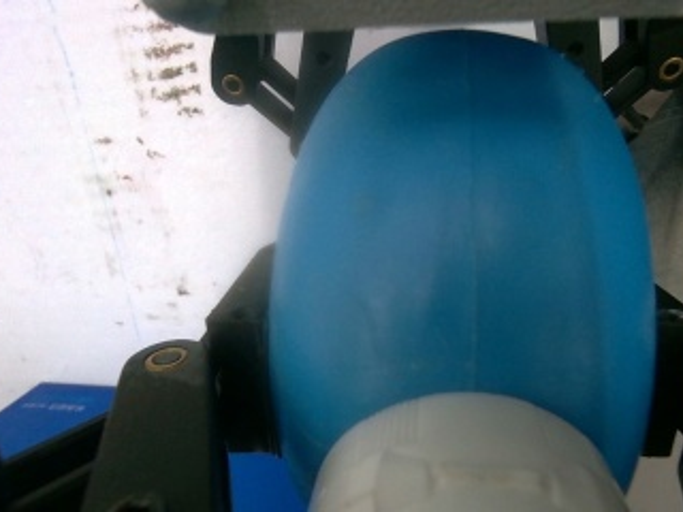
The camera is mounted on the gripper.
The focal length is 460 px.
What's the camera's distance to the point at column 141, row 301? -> 12.9 inches or so.
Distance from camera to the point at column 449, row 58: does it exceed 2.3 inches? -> yep
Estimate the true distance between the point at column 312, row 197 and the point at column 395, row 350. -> roughly 1.1 inches
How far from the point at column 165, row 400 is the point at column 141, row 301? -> They're about 11.1 inches apart.
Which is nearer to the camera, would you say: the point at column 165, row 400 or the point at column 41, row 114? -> The nearer one is the point at column 165, row 400.
